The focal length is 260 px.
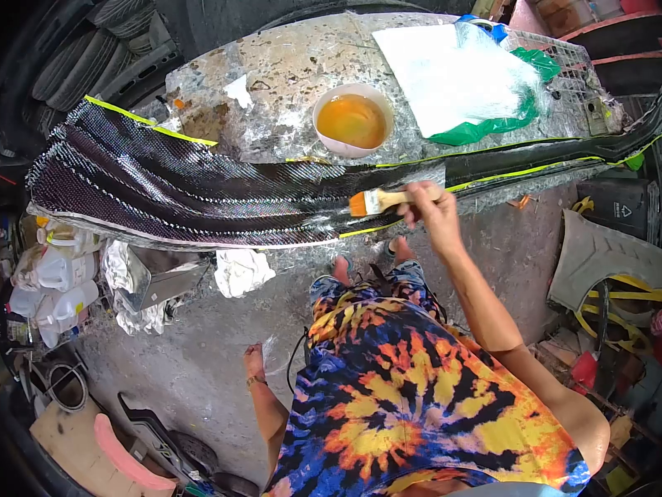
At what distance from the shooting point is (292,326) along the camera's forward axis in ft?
4.908

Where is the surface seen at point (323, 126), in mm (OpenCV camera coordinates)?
(-22, -303, 583)

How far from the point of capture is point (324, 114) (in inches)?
22.95

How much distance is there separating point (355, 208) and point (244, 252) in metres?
0.320

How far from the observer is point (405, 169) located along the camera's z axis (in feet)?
1.463

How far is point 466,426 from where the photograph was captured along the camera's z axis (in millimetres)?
176

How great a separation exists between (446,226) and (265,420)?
50.8 cm

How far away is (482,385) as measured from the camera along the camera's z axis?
8.61 inches

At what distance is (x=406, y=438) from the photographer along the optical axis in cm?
18.8

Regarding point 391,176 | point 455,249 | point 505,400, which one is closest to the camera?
point 505,400

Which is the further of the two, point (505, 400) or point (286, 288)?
point (286, 288)

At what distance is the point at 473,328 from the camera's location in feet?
1.206

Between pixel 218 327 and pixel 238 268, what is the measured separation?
111.9cm

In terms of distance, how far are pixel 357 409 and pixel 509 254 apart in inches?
69.86

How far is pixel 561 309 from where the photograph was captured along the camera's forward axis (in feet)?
5.515

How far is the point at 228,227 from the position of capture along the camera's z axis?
39.6 cm

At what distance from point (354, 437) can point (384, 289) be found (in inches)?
17.38

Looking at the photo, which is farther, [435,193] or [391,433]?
[435,193]

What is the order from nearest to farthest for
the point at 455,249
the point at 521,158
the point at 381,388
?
the point at 381,388
the point at 455,249
the point at 521,158

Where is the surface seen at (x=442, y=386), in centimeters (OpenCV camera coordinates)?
(12.5, 16.0, 24.1)

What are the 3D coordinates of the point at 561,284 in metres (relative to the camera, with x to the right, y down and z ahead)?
(1.870, 0.304, 1.418)

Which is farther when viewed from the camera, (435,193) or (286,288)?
(286,288)

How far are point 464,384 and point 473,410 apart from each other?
0.041m
